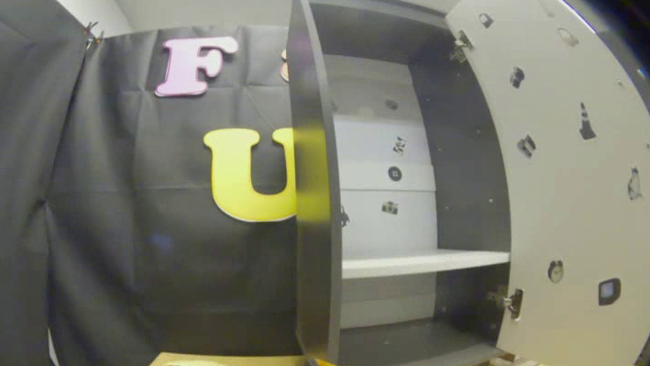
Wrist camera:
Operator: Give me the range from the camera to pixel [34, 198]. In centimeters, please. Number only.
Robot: 51.5
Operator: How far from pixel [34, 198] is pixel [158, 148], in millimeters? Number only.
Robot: 421
